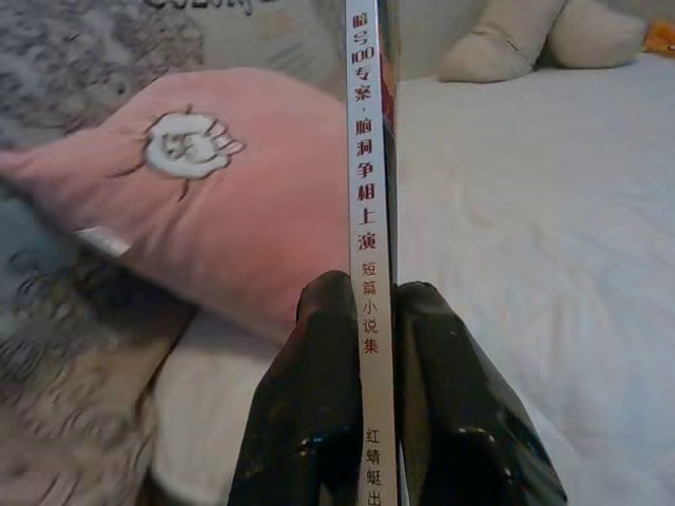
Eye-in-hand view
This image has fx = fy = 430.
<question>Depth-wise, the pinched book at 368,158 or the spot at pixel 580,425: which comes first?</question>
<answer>pinched book at 368,158</answer>
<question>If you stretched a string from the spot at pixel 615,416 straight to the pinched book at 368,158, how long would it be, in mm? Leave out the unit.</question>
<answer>277</answer>
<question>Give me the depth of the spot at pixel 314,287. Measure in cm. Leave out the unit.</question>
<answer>8.6</answer>
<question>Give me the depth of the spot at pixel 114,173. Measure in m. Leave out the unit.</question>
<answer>0.318</answer>
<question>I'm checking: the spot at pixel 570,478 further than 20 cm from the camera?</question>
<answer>Yep.</answer>
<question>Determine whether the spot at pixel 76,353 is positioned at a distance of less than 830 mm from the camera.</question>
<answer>Yep.</answer>
